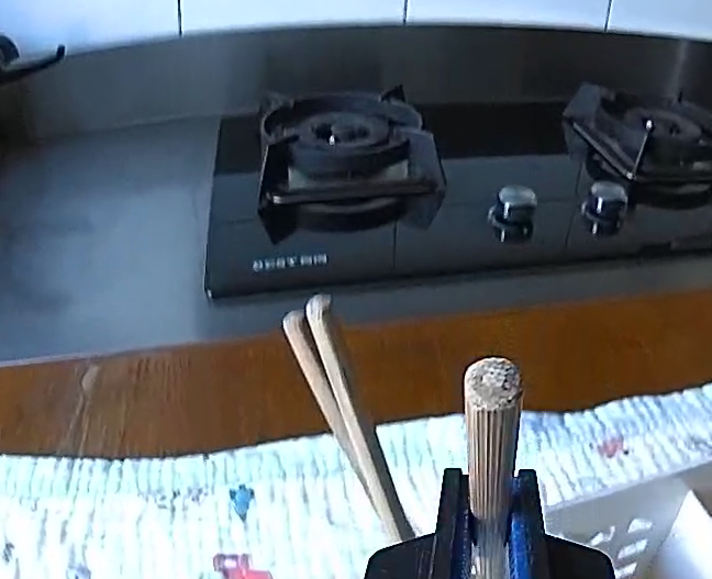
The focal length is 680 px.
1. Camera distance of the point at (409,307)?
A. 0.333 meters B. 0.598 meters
B. 0.598 meters
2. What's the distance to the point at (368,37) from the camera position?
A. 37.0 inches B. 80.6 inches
A. 37.0 inches
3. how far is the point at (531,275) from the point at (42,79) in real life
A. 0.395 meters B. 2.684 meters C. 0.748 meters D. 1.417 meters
C. 0.748 meters
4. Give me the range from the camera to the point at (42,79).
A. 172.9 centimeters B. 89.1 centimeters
B. 89.1 centimeters
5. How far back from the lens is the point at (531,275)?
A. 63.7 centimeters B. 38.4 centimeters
A. 63.7 centimeters
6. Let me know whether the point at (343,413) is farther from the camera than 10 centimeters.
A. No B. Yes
B. Yes
